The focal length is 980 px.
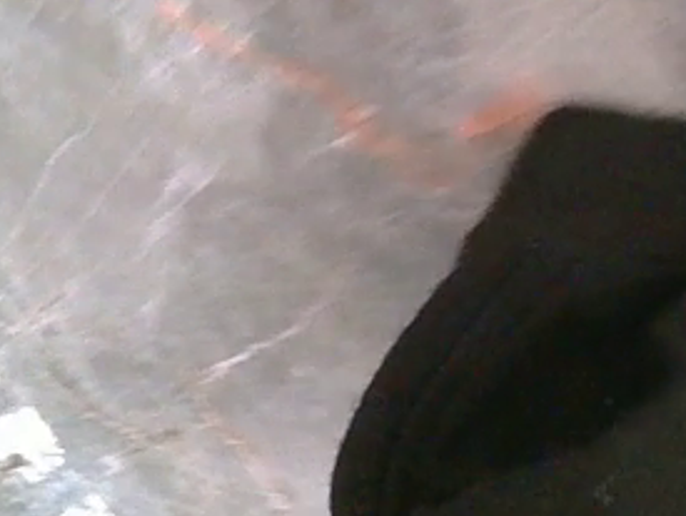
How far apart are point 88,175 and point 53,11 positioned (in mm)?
23

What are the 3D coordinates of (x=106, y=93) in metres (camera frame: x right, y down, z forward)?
(-0.033, -0.023, 0.143)

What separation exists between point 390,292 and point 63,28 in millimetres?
60

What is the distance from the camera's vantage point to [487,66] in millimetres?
141

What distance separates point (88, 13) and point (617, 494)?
10.5 cm

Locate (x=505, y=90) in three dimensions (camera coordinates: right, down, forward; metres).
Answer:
(0.024, -0.024, 0.142)

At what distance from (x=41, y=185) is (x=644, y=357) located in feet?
0.307

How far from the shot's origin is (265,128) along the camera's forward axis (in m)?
0.143

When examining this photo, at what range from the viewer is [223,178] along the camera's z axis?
14.5 cm

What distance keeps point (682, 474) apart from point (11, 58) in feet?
0.384

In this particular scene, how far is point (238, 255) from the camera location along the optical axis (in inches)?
5.80

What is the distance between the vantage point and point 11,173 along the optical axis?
0.145m

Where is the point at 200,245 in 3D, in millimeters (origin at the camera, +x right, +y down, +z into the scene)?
(-21, -2, 147)

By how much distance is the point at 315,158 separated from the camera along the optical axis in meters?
0.144

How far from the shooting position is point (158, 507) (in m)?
0.156

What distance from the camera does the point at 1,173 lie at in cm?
14.5

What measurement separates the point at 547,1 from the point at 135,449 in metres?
0.091

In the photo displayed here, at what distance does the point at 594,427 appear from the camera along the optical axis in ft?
0.482
